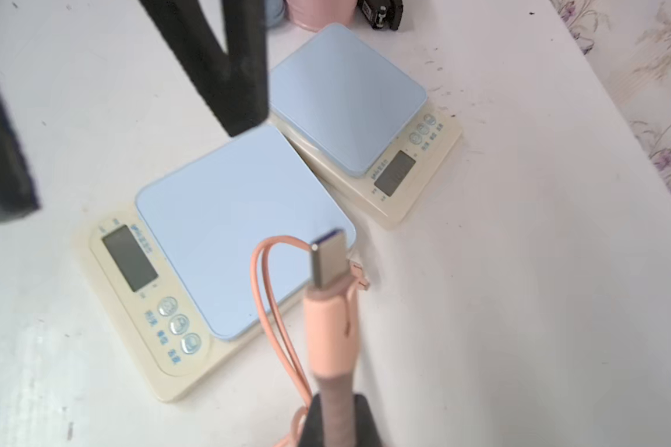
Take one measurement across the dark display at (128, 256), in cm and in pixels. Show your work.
Physical span ≈ 4.6 cm
Opposite edges: (113, 231), (146, 285)
Apparent span = √((146 - 113)² + (285 - 231)²) = 63 px
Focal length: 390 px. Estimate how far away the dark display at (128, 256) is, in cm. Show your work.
Depth = focal length × physical span / apparent span = 390 × 4.6 / 63 = 28.5 cm
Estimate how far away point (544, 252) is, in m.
0.371
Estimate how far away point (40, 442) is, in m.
0.242
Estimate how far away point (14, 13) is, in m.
0.385
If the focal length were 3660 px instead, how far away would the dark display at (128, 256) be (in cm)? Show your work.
Depth = focal length × physical span / apparent span = 3660 × 4.6 / 63 = 267.2 cm
